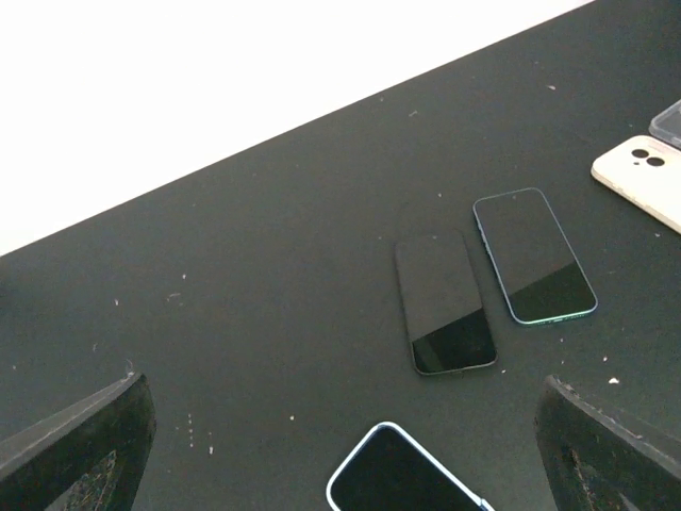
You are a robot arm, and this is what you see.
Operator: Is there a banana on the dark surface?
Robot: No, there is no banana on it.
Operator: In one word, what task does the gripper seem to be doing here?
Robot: Grasping
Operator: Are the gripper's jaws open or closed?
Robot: Wide open
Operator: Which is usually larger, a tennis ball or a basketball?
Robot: A basketball
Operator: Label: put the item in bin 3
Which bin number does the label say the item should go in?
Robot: Bin 3
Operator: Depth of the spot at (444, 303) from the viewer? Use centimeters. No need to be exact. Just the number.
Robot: 38
